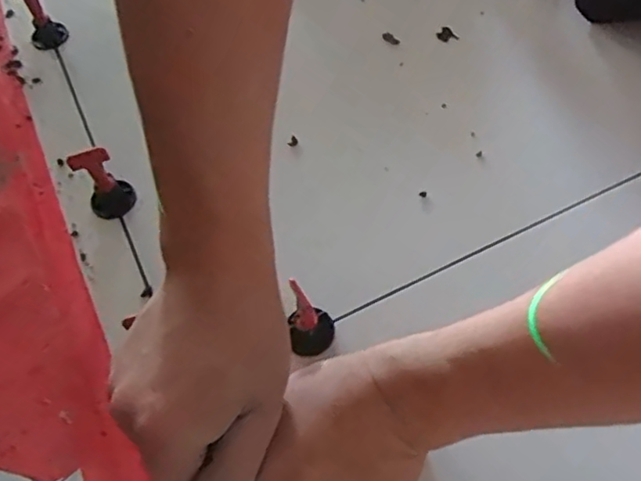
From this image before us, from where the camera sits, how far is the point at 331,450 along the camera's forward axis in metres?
0.288

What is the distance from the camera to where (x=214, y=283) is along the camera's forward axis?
268 mm

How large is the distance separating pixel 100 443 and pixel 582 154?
36.6 centimetres

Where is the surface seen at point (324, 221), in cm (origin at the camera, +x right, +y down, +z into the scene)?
(0.3, -1.2, 41.1)

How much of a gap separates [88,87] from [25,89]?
0.048 m

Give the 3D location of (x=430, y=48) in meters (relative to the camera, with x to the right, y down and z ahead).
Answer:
(0.088, -0.153, 0.493)

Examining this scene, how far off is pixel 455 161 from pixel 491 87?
8.3 centimetres

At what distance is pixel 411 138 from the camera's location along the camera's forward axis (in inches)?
17.66

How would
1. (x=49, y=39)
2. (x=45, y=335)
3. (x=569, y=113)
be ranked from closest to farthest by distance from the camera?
1. (x=45, y=335)
2. (x=569, y=113)
3. (x=49, y=39)

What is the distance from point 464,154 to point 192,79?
0.242 metres

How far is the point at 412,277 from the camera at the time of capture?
0.390m

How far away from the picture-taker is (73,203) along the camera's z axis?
439mm

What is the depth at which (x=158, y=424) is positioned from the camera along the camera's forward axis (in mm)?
257

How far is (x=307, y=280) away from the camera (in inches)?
15.36

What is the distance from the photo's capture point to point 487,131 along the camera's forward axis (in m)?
0.448

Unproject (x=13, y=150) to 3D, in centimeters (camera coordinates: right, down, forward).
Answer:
(-22.4, -6.6, 45.6)

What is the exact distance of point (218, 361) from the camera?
0.267 meters

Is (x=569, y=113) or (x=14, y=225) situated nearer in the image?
(x=14, y=225)

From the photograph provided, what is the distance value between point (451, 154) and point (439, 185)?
3.0 centimetres

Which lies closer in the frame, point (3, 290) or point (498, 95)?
point (3, 290)

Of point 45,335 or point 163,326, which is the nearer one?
point 163,326

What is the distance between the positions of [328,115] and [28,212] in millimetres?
220

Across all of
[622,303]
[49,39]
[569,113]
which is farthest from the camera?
[49,39]
